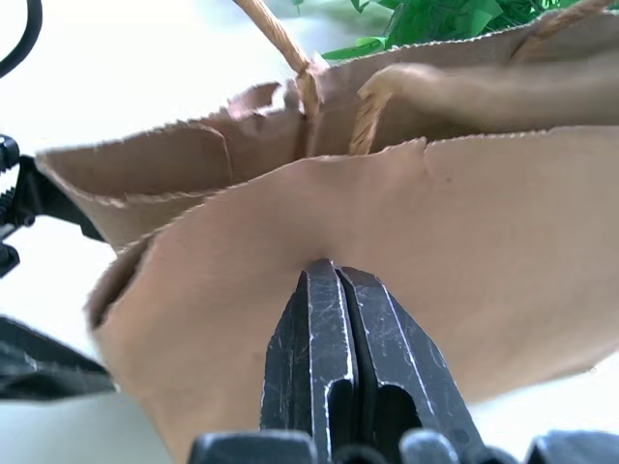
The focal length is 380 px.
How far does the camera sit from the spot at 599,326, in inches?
6.5 inches
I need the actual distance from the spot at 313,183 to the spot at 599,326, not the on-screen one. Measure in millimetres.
156 millimetres
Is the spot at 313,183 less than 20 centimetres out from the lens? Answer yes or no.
yes
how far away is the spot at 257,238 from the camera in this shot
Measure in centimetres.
9.4 centimetres
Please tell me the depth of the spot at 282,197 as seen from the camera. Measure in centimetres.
8.9 centimetres
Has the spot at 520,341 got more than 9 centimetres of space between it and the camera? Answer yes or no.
yes
